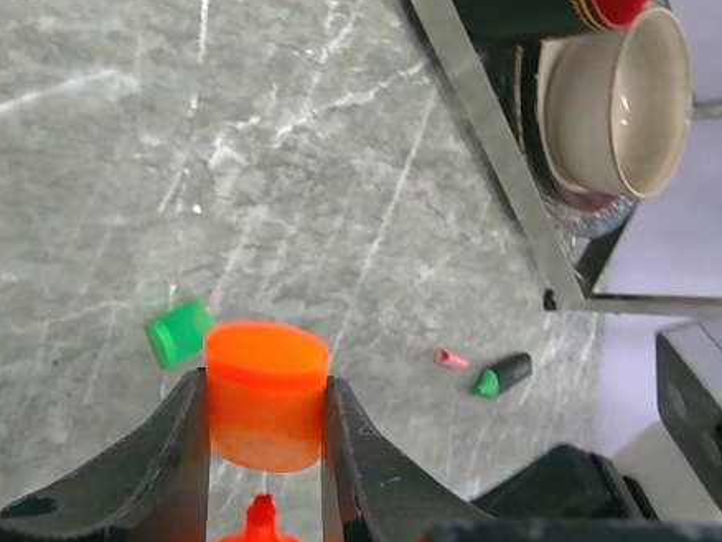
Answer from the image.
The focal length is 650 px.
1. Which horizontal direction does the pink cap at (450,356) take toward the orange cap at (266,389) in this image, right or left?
left
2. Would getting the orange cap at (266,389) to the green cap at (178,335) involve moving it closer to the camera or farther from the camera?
farther
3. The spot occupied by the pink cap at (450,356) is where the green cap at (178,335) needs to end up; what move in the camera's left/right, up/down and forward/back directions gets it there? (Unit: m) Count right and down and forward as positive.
(0.184, 0.024, 0.191)
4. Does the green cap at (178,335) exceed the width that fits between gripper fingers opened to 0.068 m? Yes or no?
No.
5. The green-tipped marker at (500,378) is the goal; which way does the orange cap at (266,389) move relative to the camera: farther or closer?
farther
